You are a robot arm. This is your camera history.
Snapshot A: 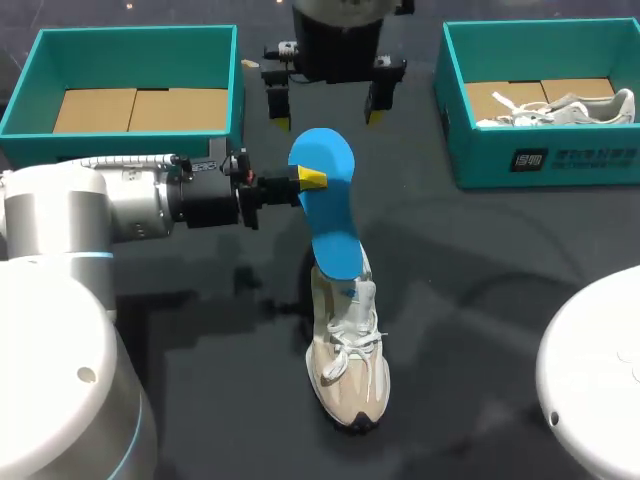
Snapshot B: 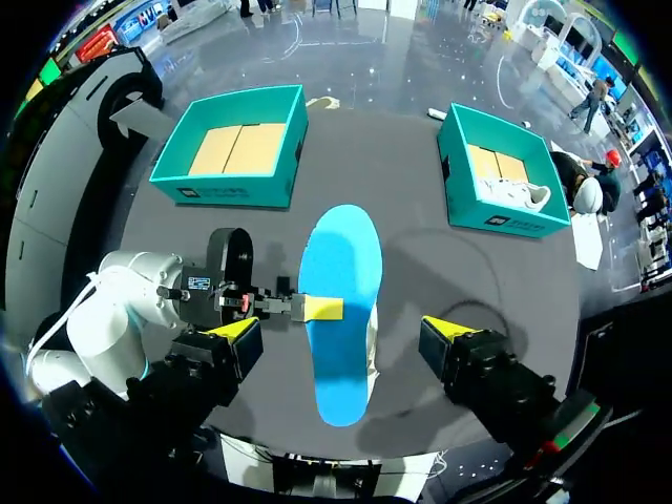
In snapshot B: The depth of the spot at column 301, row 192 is 0.531 meters.
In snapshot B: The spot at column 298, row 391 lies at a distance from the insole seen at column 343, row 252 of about 0.365 meters.
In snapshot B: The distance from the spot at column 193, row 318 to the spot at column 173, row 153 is 0.542 meters.
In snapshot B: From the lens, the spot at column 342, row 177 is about 0.542 meters away.
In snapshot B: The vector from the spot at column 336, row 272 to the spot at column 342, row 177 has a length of 0.365 meters.
